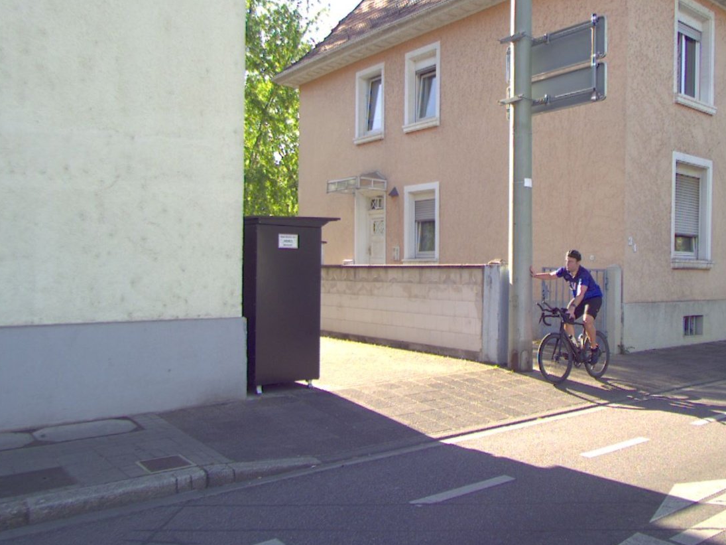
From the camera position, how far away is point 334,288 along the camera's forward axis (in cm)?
1343

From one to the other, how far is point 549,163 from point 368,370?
21.4ft

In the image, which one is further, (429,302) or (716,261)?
(716,261)

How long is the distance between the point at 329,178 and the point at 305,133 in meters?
3.44

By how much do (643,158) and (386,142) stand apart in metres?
7.29

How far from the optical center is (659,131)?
40.9 ft

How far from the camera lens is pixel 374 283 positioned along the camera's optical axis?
12326mm

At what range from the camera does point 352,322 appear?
1285 centimetres

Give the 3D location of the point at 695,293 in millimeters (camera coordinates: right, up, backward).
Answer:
(6965, -415, -13337)

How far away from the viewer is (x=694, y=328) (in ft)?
44.5

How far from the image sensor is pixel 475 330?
10.2 meters

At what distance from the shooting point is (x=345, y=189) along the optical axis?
738 inches

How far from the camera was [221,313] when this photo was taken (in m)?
7.19

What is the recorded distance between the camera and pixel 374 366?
9434mm

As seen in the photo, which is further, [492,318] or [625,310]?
[625,310]

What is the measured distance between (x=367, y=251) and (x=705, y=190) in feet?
28.9

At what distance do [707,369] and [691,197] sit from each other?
467cm

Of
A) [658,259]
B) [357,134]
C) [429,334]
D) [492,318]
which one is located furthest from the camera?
[357,134]

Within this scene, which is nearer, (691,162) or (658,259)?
(658,259)

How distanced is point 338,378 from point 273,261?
178 cm

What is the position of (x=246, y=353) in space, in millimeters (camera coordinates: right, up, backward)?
(-1262, -849, -7286)

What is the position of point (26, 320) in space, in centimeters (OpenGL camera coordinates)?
(-300, -42, -611)

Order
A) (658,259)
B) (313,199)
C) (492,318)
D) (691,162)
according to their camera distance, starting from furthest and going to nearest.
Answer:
(313,199), (691,162), (658,259), (492,318)
